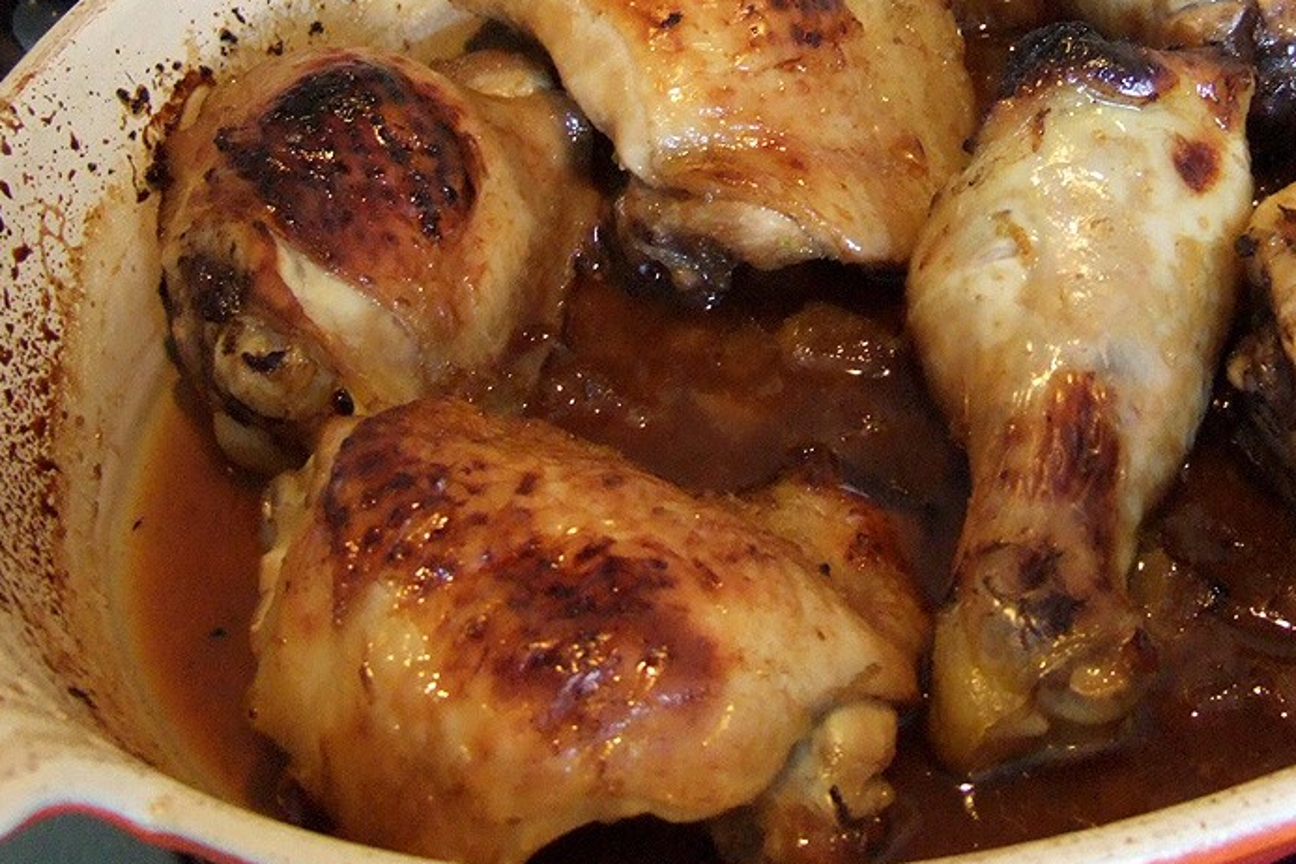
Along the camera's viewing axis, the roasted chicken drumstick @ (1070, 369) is 0.317 meters out.
